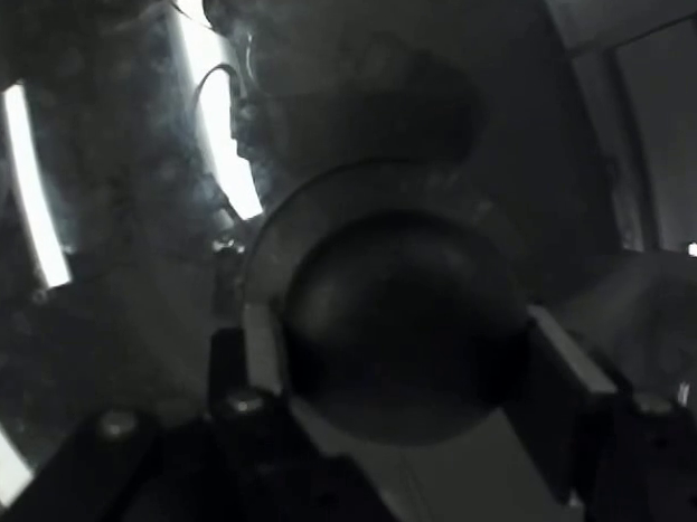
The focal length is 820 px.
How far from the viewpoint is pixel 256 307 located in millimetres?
162

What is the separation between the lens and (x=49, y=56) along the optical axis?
0.621 feet

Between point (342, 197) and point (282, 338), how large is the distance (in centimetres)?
3.2

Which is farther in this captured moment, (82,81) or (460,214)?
(82,81)

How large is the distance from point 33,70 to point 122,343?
0.231 ft

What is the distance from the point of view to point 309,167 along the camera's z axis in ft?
0.642

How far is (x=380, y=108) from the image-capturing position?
19.6 cm

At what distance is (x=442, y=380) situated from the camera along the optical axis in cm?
15.8

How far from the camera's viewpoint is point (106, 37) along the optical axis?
189 mm

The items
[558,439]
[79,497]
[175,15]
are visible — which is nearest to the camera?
[79,497]

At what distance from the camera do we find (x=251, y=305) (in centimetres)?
16.6

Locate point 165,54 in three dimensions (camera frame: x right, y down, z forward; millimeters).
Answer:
(-43, -49, 191)

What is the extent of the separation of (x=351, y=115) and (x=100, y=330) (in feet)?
0.268

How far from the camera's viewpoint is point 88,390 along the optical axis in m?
0.202

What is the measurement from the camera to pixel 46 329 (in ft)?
0.656

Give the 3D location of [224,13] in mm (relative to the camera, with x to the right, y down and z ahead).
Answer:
(-29, -58, 190)

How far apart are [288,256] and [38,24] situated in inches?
3.42

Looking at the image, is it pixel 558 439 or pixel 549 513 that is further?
pixel 549 513

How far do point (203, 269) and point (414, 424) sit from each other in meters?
0.068

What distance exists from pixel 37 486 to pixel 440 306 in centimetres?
8.1

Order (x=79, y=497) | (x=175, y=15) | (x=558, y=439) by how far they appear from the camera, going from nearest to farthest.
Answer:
(x=79, y=497)
(x=558, y=439)
(x=175, y=15)

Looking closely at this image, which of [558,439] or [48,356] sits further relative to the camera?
[48,356]

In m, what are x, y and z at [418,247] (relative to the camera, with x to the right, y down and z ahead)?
(0.013, -0.002, 0.155)
